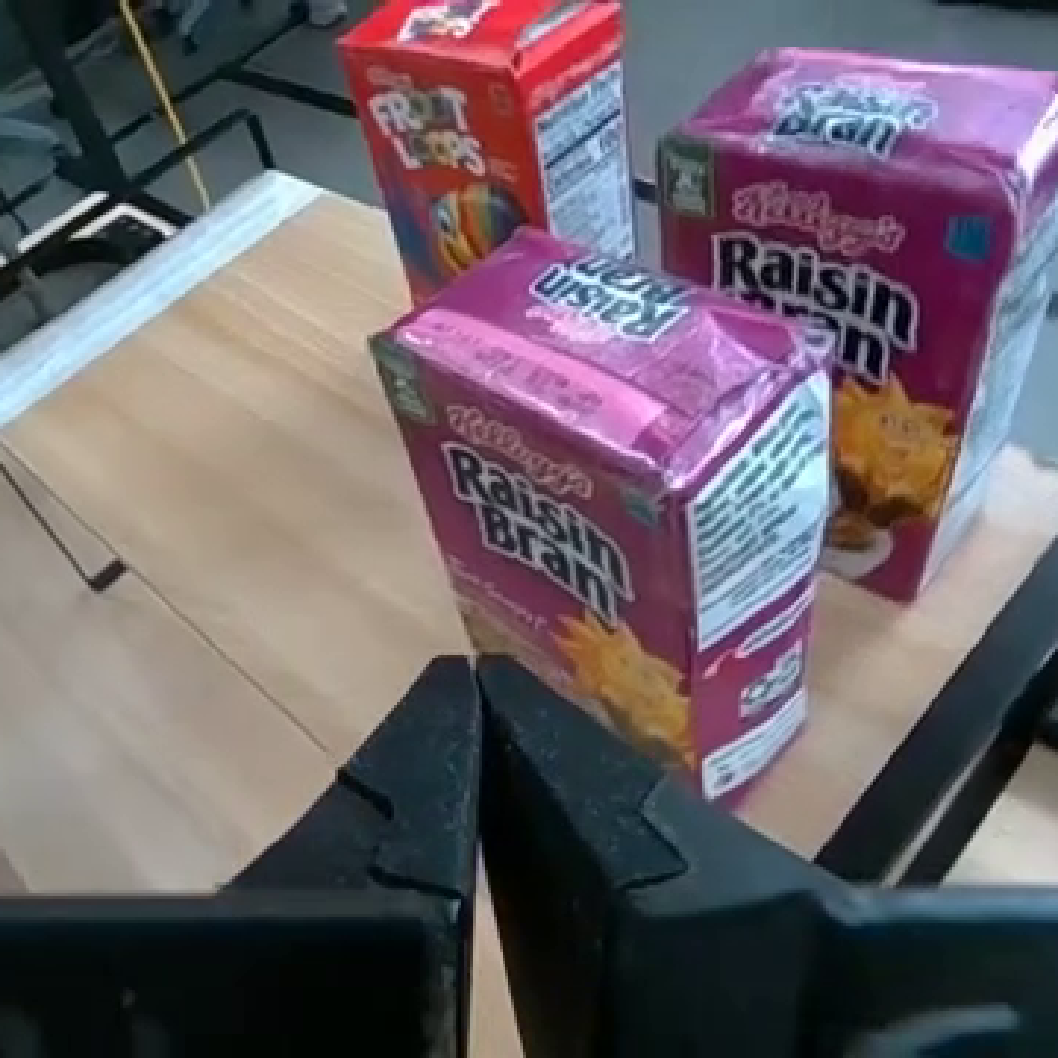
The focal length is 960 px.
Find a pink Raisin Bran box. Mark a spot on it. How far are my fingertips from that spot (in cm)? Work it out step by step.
Where the fingertips would meet: at (484, 692), depth ~ 10.9 cm
Pink Raisin Bran box: at (612, 398), depth ~ 14.9 cm
Forward = object depth - fingertip depth = 14.9 - 10.9 = 4.0 cm
Right of the fingertips ~ 2.4 cm
Down from the fingertips ~ -3.9 cm
Distance = sqrt(forward**2 + right**2 + down**2) = sqrt(4.0**2 + 2.4**2 + (-3.9)**2) = 6.1 cm
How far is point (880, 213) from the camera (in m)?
0.18
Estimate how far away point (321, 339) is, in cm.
39.1
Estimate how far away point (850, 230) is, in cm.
18.8
